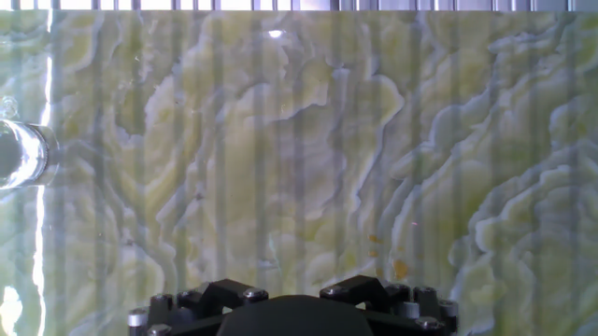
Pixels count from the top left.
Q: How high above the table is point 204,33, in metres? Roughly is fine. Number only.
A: 0.00
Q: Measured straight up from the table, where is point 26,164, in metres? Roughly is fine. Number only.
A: 0.03
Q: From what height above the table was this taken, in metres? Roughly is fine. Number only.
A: 0.42
